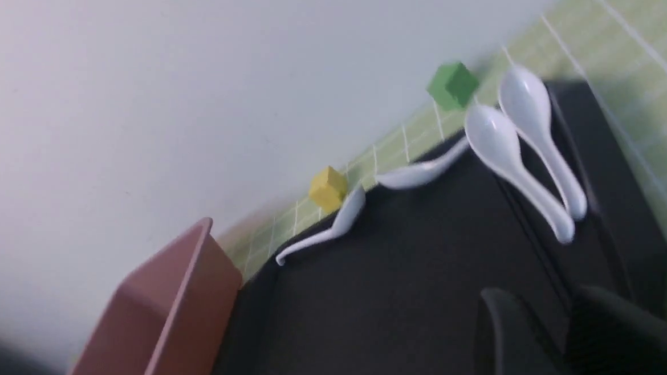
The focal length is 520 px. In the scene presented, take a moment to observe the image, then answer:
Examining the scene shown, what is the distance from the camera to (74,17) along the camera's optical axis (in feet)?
2.01

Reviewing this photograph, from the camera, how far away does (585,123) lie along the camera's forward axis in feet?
1.26

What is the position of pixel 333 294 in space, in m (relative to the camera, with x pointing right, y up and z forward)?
(0.000, -0.105, 0.504)

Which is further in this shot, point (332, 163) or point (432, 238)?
point (332, 163)

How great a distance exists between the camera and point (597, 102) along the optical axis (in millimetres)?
401

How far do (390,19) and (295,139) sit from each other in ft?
0.65

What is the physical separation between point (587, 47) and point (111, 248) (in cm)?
73.8

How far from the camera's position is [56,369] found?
1.09 metres

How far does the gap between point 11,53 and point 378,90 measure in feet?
1.51

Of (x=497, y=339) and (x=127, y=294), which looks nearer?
(x=497, y=339)

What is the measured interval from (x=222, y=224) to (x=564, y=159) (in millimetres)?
540

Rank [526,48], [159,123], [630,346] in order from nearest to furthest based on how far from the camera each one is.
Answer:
1. [630,346]
2. [526,48]
3. [159,123]

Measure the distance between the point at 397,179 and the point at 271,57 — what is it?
0.23 m

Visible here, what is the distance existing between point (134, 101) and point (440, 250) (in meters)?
0.45

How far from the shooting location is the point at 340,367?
1.429ft

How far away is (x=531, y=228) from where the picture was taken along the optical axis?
0.39 metres

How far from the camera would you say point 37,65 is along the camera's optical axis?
0.65m

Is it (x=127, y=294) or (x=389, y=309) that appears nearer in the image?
(x=389, y=309)

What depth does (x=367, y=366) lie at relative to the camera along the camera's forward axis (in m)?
0.42

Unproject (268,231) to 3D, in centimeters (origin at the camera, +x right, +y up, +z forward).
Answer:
(-9.3, -6.4, 73.9)

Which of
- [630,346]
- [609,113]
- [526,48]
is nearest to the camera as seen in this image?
[630,346]

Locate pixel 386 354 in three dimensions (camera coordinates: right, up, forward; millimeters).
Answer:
(42, -134, 412)

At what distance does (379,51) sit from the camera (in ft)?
2.01
